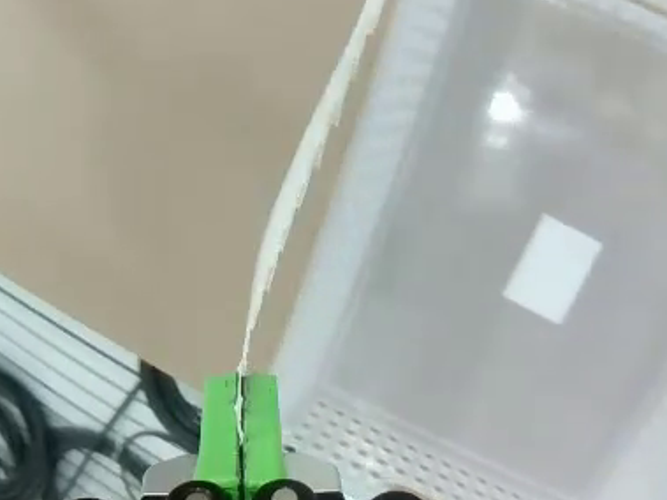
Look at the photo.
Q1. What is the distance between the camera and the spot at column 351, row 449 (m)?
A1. Looks like 0.355 m.

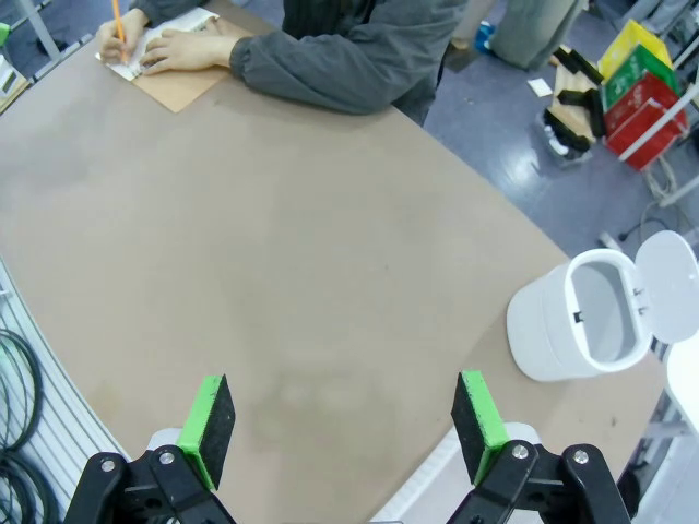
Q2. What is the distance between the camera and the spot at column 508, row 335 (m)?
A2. Looks like 0.476 m.

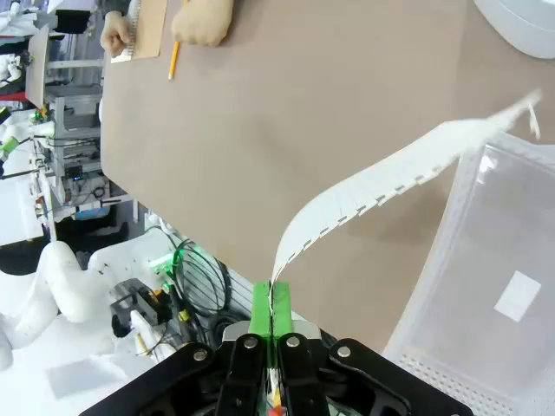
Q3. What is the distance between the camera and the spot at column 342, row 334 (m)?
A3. Looks like 0.417 m.

